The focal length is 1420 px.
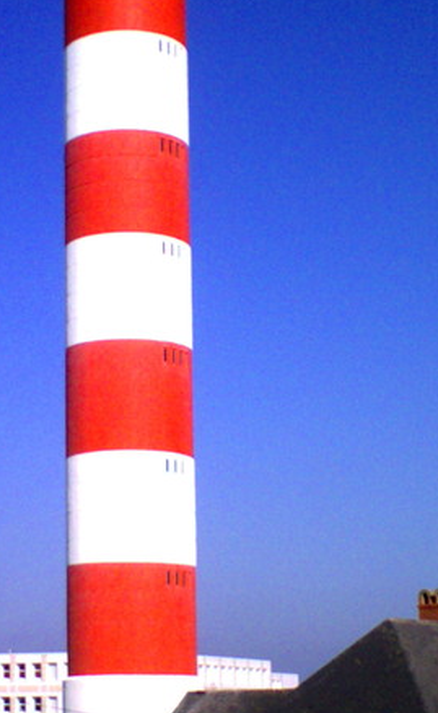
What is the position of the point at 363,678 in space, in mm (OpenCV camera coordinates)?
(3453, 7664, 33492)

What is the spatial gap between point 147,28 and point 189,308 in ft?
25.8

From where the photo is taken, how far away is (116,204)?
126ft

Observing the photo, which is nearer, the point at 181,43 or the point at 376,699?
the point at 376,699

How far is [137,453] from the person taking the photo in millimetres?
37334

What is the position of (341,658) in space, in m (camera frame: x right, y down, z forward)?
(3.02, 7.47, 34.79)

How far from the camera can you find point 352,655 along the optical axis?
114 ft

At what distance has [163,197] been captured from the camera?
38910mm

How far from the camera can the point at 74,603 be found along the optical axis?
37.6 meters

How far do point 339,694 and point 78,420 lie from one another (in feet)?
33.6

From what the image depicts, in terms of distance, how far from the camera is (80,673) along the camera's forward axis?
37379 mm

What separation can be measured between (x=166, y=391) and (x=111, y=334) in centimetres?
211

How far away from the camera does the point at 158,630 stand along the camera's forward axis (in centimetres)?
3703

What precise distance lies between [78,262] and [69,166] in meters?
2.94

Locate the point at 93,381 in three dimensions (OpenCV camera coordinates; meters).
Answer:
(-3.33, 0.67, 37.80)

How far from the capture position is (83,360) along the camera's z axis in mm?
38111

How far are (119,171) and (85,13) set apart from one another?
4.92 m

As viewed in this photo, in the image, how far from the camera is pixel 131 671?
121 feet

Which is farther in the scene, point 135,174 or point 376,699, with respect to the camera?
point 135,174

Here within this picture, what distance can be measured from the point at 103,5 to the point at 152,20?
4.64 feet
